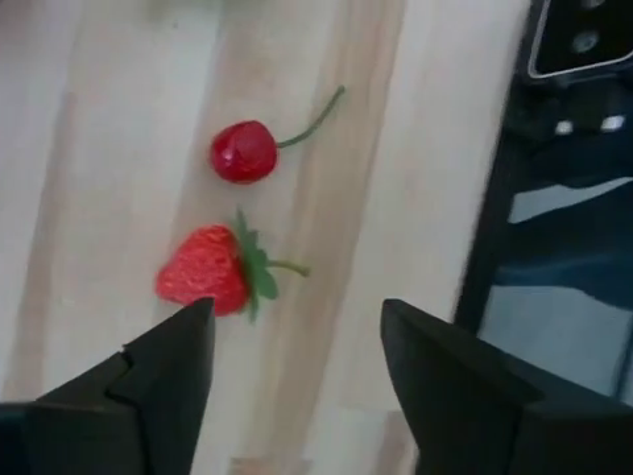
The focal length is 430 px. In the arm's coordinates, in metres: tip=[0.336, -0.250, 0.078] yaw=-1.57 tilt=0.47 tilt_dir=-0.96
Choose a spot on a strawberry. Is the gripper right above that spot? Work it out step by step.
Strawberry: at (209, 269)
Where the gripper would land: (248, 290)
Offset right in the picture ≈ -0.013 m
Offset up in the picture ≈ 0.008 m
Picture right, in the arm's axes = (cos(yaw), sin(yaw)) = (cos(-1.57), sin(-1.57)) = (0.001, -1.000)
Picture up, in the arm's axes = (-sin(yaw), cos(yaw)) = (1.000, 0.001)
Move = offset right × picture right + offset up × picture up = -0.013 × (0.001, -1.000) + 0.008 × (1.000, 0.001) = (0.008, 0.013) m
New position = tip + move = (0.336, -0.250) + (0.008, 0.013) = (0.344, -0.237) m
Distance to move = √(0.008² + 0.013²) = 0.015 m
Lined up (within 0.02 m)? 0.015 < 0.02, so yes
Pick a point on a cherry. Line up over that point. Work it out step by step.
Cherry: at (240, 151)
Where the gripper would land: (248, 290)
Offset right in the picture ≈ 0.000 m
Offset up in the picture ≈ 0.047 m
Picture right, in the arm's axes = (cos(yaw), sin(yaw)) = (cos(-1.57), sin(-1.57)) = (0.001, -1.000)
Picture up, in the arm's axes = (-sin(yaw), cos(yaw)) = (1.000, 0.001)
Move = offset right × picture right + offset up × picture up = 0.000 × (0.001, -1.000) + 0.047 × (1.000, 0.001) = (0.047, 0.000) m
New position = tip + move = (0.336, -0.250) + (0.047, 0.000) = (0.383, -0.250) m
Distance to move = √(0.047² + 0.000²) = 0.047 m
Lined up already (within 0.02 m)? 0.047 ≥ 0.02, so no
